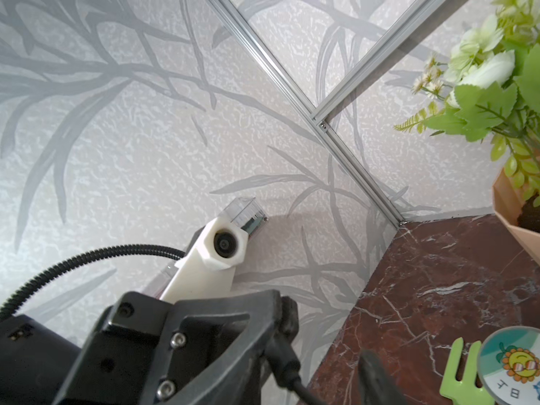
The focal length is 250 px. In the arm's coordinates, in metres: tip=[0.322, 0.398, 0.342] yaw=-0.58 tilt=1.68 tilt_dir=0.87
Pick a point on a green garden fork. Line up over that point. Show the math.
Green garden fork: pixel (464, 378)
Spot straight below the gripper: (307, 360)
Gap right in the picture ≈ 0.002 m
Gap up in the picture ≈ 0.195 m (measured parallel to the ground, though from here the point appears below the landing spot)
Picture right, in the arm's axes = (cos(yaw), sin(yaw)) = (cos(-0.58), sin(-0.58)) = (0.836, -0.548)
Picture up, in the arm's axes = (-sin(yaw), cos(yaw)) = (0.548, 0.836)
Move = gap right × picture right + gap up × picture up = 0.002 × (0.836, -0.548) + 0.195 × (0.548, 0.836) = (0.109, 0.162) m
New position = tip + move = (0.322, 0.398) + (0.109, 0.162) = (0.431, 0.560) m
Distance to move = √(0.109² + 0.162²) = 0.195 m
Lined up before moving (within 0.02 m)? 0.195 ≥ 0.02, so no
